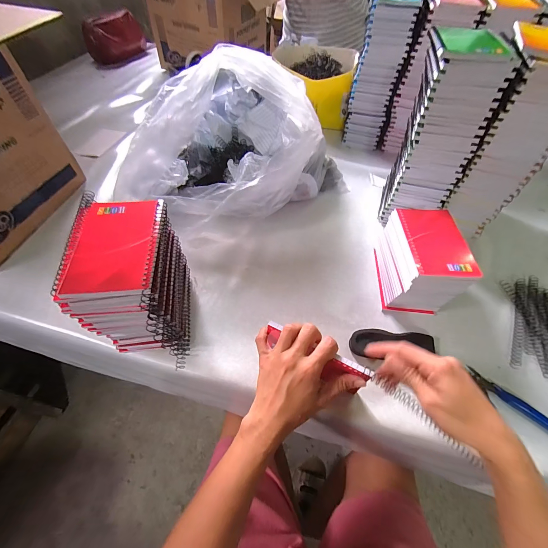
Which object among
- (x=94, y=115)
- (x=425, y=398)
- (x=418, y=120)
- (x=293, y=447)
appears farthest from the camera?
(x=293, y=447)

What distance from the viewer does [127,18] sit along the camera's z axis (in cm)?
96.9

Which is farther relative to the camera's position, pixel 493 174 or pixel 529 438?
pixel 493 174

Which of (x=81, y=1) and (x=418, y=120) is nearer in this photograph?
(x=418, y=120)

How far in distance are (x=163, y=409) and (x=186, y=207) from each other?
2.969ft

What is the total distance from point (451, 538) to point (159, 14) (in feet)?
6.029

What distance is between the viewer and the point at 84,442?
1004 mm

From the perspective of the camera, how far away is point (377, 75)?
0.622 metres

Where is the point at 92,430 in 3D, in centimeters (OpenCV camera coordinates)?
(-67.9, 58.4, 102.7)

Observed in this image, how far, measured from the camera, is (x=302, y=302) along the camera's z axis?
0.459 m

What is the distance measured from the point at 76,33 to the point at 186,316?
125.3cm

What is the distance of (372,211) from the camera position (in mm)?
581

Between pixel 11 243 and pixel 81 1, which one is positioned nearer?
pixel 11 243

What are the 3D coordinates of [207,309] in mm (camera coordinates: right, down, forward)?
(-107, 57, 442)

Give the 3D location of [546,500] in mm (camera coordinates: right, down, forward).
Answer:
(219, 182, 225)

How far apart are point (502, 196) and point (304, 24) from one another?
92.7 cm

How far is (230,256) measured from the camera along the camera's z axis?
20.13 inches

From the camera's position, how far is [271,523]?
1.336 feet

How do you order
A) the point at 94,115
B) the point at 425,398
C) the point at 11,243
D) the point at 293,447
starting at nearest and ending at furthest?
the point at 425,398 → the point at 11,243 → the point at 94,115 → the point at 293,447

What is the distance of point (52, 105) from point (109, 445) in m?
1.102

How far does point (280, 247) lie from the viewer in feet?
1.734

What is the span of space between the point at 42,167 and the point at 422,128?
664mm

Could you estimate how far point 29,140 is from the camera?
48.9cm
